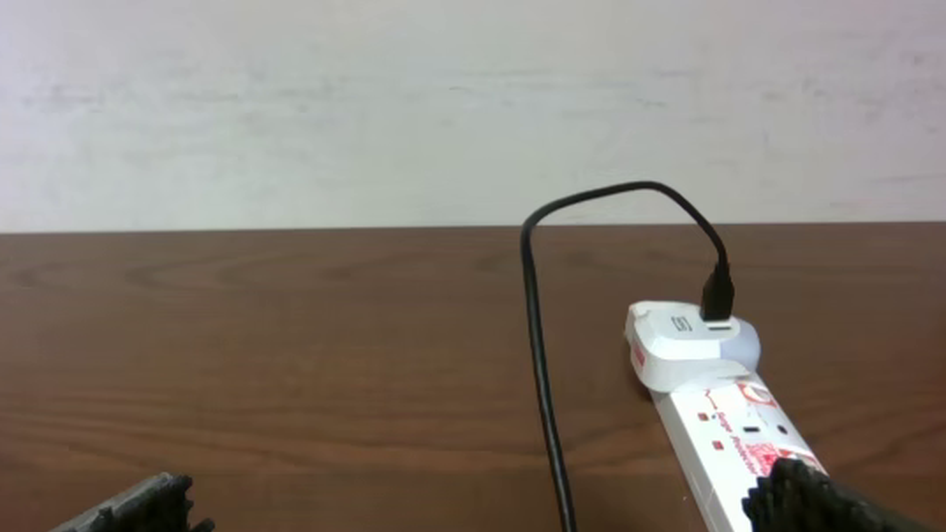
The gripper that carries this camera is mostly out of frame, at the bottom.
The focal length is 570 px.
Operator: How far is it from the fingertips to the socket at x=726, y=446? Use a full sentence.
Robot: The gap between the jaw tips and the socket at x=726, y=446 is about 9.7 in.
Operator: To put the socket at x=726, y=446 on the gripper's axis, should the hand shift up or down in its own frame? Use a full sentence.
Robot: In the gripper's own frame, the vertical direction toward the socket at x=726, y=446 is down.
